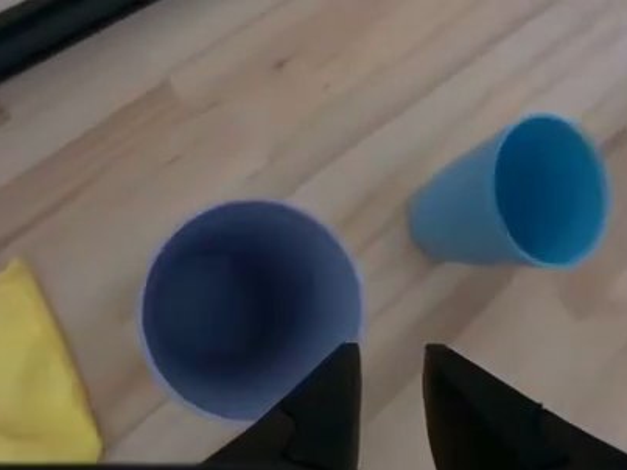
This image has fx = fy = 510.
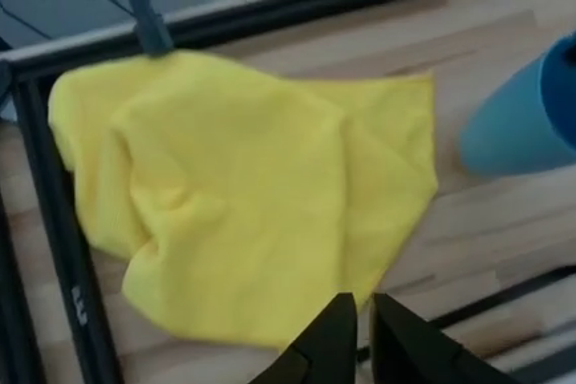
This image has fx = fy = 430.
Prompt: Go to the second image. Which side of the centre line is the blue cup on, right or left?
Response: right

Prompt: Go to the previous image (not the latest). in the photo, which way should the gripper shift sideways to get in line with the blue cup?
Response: right

